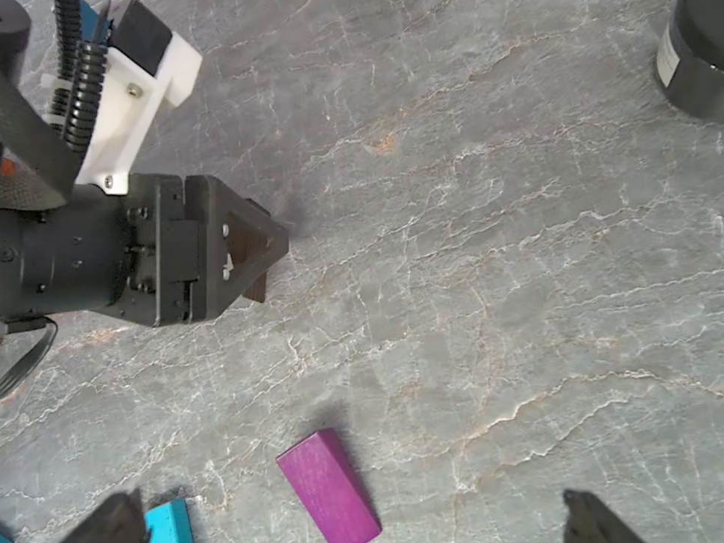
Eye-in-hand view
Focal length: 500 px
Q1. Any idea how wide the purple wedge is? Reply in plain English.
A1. For the purple wedge, the width is 3.4 cm.

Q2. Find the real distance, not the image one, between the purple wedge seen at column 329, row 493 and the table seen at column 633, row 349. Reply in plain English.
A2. The real-world distance between the purple wedge and the table is approximately 17.9 cm.

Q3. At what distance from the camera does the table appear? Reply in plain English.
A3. Looking through the camera, the table is about 26.5 cm away.

